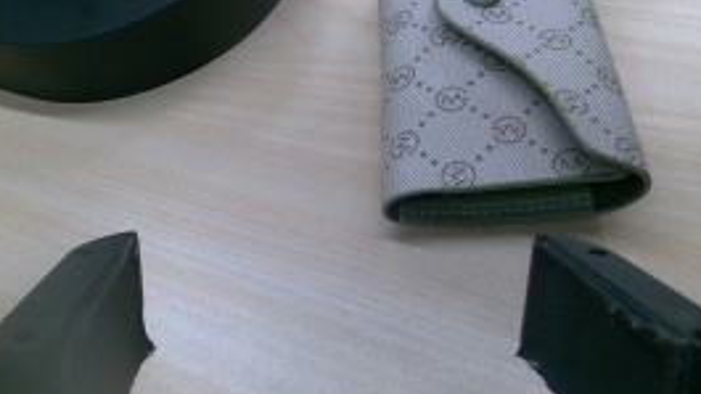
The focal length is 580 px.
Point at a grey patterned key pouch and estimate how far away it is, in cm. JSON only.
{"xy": [511, 136], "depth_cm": 14.8}
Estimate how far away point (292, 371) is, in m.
0.149
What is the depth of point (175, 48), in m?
0.207
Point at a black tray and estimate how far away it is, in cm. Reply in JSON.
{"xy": [75, 9], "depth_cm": 25.4}
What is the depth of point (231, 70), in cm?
21.4
